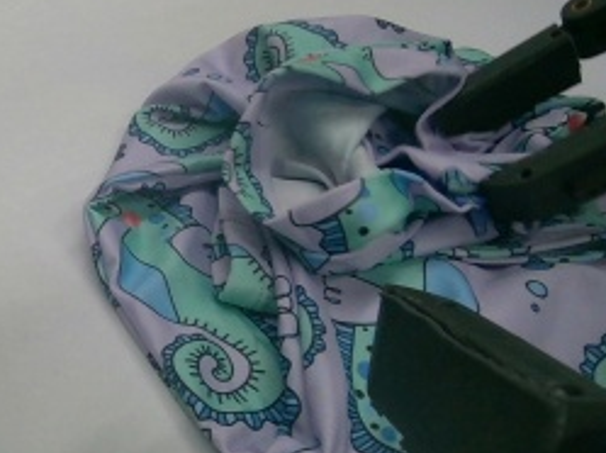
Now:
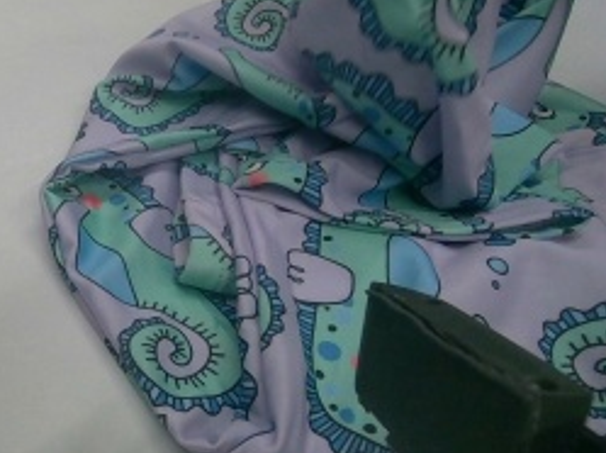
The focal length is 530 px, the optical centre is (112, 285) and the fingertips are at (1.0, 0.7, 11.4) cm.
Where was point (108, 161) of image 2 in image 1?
[148, 182]
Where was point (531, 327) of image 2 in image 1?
[572, 351]
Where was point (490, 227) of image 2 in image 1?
[527, 251]
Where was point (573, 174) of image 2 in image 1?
out of view
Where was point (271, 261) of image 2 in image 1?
[309, 282]
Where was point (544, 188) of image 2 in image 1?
[582, 215]
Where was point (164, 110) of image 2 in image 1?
[200, 134]
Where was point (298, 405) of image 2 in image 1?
[341, 423]
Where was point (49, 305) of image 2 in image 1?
[92, 320]
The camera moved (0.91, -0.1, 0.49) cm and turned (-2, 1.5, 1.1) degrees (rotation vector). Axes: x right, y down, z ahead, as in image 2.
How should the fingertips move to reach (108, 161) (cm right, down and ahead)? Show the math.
In image 1: (148, 182)
Lens distortion: small
Corrected for the turn = (148, 182) rotated by (2, -1.5, -1.1) degrees = (132, 162)
Disparity in x = 132 − 108 = 24 px
Pixels from centre = 132 − 112 = 20 px
Depth = (focal length × move right − pixels from centre × move ahead) / disparity = (530 × 0.91 − 20 × 0.49) / 24 = (482.3 − 9.8) / 24 = 472.5 / 24 = 19.7 cm
Right of the camera = (x − centre x) × depth / focal length = (108 − 112) × 19.7 / 530 = -0.1 cm
Down from the camera = (y − centre y) × depth / focal length = (161 − 285) × 19.7 / 530 = -4.6 cm
From the fingertips = (right, down, depth) − fingertips = (-0.1, -4.6, 19.7) − (1.0, 0.7, 11.4) = (-1.1, -5.3, 8.3) cm
If I closed now, would that point be between the fingertips? no
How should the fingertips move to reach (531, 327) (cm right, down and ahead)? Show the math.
In image 1: (572, 351)
Lens distortion: small
Corrected for the turn = (572, 351) rotated by (2, -1.5, -1.1) degrees = (548, 323)
Disparity in x = 548 − 531 = 17 px
Pixels from centre = 548 − 112 = 436 px
Depth = (focal length × move right − pixels from centre × move ahead) / disparity = (530 × 0.91 − 436 × 0.49) / 17 = (482.3 − 213.64) / 17 = 268.66 / 17 = 15.8 cm
Right of the camera = (x − centre x) × depth / focal length = (531 − 112) × 15.8 / 530 = 12.5 cm
Down from the camera = (y − centre y) × depth / focal length = (327 − 285) × 15.8 / 530 = 1.3 cm
From the fingertips = (right, down, depth) − fingertips = (12.5, 1.3, 15.8) − (1.0, 0.7, 11.4) = (11.5, 0.6, 4.4) cm
If I closed now, would that point be between the fingertips? no
